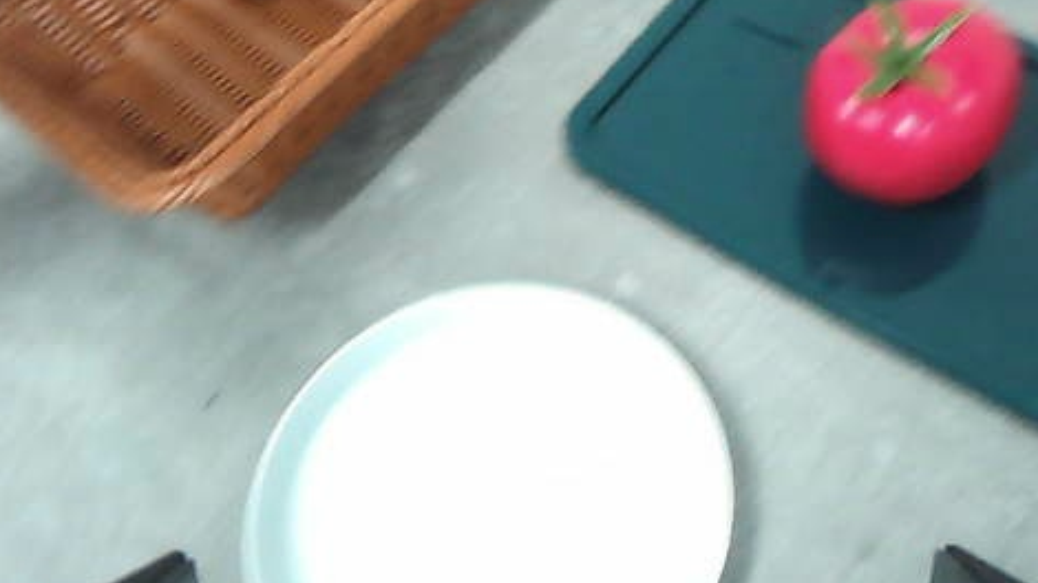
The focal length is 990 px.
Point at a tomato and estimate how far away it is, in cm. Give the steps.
Position in the image: (915, 85)
Endpoints: (843, 28), (982, 167)
Apparent size = sqrt((982 - 843)**2 + (167 - 28)**2) = 197 px
Real size ~ 7.6 cm
Distance from the camera = focal length * real size / apparent size = 990 * 7.6 / 197 = 38.2 cm
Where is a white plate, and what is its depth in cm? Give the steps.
Position in the image: (489, 511)
Endpoints: (246, 526), (729, 526)
Apparent size = 729 - 246 = 483 px
Real size ~ 18.6 cm
Distance from the camera = focal length * real size / apparent size = 990 * 18.6 / 483 = 38.1 cm
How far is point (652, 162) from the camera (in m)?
0.45
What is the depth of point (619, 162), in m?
0.45
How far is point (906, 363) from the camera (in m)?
0.39
